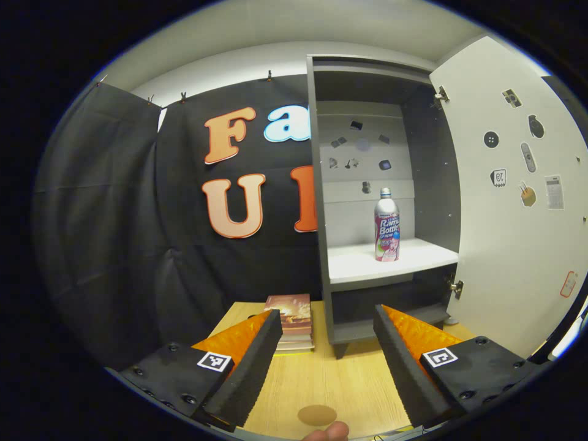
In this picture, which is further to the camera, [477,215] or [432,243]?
[432,243]

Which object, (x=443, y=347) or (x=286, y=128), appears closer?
(x=443, y=347)

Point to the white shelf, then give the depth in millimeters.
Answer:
(361, 263), 443 millimeters

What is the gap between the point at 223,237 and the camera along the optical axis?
0.887 m

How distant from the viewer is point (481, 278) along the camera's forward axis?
0.262 m

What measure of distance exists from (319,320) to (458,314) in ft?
1.680

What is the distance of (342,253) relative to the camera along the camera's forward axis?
1.817 ft

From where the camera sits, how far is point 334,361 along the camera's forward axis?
0.433m

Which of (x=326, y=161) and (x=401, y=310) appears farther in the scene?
(x=326, y=161)

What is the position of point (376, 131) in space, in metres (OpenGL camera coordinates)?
(0.286, 0.374, -0.608)

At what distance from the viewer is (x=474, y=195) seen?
29.6 centimetres

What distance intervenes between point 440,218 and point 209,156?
99.6 centimetres

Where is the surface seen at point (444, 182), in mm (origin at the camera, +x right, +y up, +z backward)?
(405, 125, -419)

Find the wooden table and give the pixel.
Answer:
[324, 373]

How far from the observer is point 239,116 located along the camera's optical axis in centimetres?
84.1

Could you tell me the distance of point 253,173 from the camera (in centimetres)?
84.5

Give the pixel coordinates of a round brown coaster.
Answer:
[316, 414]

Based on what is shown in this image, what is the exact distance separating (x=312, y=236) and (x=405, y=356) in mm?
777

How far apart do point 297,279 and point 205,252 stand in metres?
0.476

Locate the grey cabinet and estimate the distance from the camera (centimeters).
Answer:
[316, 184], 34.9 centimeters

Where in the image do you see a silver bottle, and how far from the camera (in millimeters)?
(386,225), 410 millimeters

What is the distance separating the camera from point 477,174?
0.276 m
